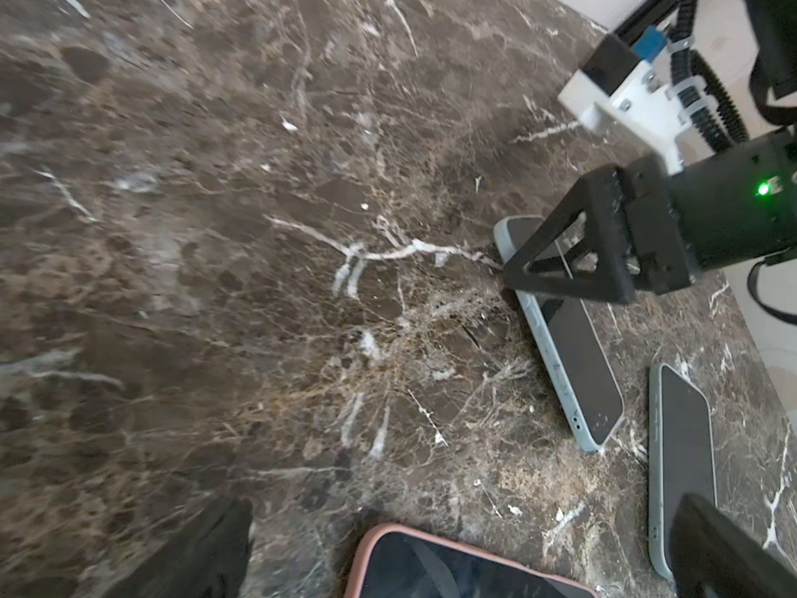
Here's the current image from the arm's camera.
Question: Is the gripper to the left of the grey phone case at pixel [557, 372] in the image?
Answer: Yes

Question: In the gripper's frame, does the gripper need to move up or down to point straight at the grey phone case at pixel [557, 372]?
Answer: Down

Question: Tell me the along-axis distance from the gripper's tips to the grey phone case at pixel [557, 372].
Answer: About 0.159m

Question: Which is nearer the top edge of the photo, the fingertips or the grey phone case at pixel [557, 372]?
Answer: The grey phone case at pixel [557, 372]

